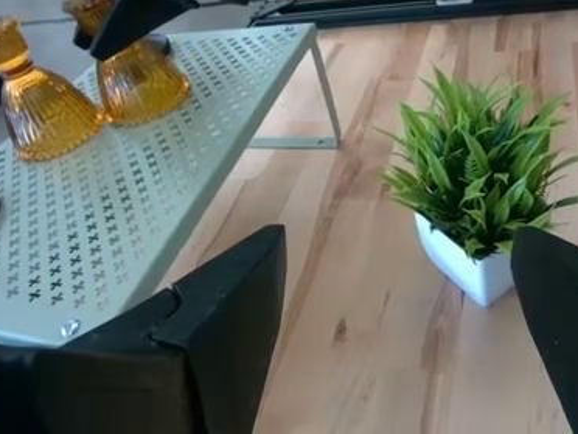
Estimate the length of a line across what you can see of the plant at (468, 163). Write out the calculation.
Physical size: about 10.5 cm
Endpoints: (399, 203), (555, 113)
Size in the image = sqrt((555 - 399)^2 + (203 - 113)^2) = 180 px
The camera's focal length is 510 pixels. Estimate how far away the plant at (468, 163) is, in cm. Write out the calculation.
Depth = focal length * physical size / size in the image = 510 * 10.5 / 180 = 29.8 cm
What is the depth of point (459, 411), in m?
0.307
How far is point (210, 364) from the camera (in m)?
0.066
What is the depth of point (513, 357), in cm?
32.5
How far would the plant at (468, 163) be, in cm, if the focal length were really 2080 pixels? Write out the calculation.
Depth = focal length * physical size / size in the image = 2080 * 10.5 / 180 = 121.3 cm
